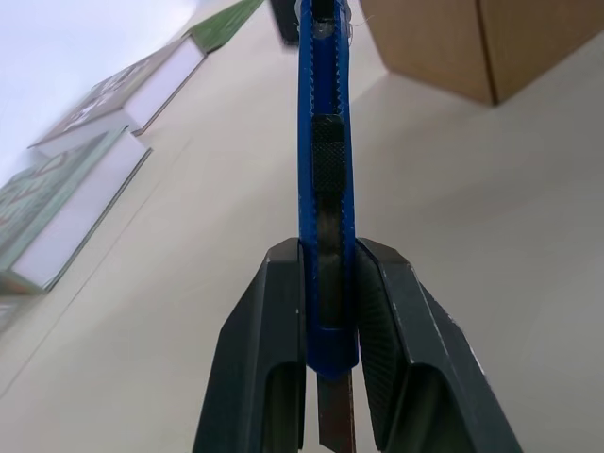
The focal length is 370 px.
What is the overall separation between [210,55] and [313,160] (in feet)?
1.67

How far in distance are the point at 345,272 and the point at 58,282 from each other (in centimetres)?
31.4

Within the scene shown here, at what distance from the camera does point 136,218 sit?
0.32 m

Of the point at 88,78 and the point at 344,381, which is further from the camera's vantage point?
the point at 88,78

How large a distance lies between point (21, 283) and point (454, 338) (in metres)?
0.34

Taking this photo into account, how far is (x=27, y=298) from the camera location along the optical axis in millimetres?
319

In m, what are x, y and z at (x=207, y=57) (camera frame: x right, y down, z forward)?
(-0.133, -0.243, 0.522)

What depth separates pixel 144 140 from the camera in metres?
0.43

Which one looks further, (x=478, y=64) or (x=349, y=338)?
(x=478, y=64)

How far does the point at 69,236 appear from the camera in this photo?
0.31m

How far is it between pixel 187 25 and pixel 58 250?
586 mm

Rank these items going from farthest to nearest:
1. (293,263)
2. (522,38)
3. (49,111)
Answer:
(49,111), (522,38), (293,263)

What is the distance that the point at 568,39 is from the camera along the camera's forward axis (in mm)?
170

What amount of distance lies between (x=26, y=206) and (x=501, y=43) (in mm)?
422

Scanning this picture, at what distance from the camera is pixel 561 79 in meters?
0.17

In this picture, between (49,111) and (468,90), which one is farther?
(49,111)

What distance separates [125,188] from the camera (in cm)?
36.2

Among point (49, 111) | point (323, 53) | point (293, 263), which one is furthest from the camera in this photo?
point (49, 111)

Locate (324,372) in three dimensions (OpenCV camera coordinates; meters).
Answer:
(0.005, 0.034, 0.087)

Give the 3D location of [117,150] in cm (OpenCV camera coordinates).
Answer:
(-17.6, -7.5, 35.3)

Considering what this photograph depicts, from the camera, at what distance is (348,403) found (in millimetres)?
90

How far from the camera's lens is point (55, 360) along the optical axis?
22.8cm

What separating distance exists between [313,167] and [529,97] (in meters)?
0.14
